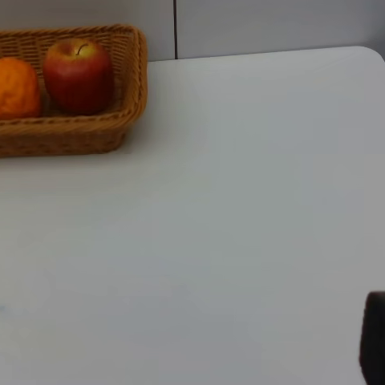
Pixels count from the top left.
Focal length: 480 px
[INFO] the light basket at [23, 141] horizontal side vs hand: Left
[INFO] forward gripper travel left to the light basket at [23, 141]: 15.9 inches
